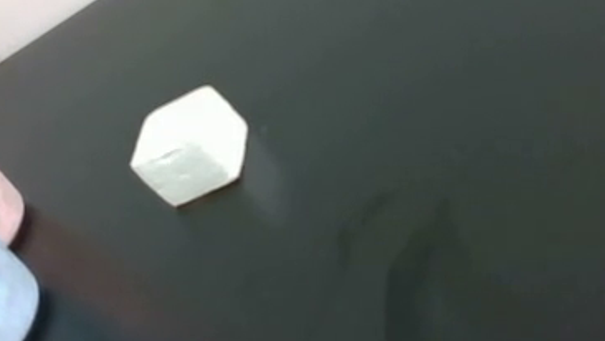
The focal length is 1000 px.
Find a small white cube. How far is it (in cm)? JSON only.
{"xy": [189, 151], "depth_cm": 38.7}
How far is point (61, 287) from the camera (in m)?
0.42
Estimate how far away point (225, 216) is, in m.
0.39
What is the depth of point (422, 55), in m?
0.38
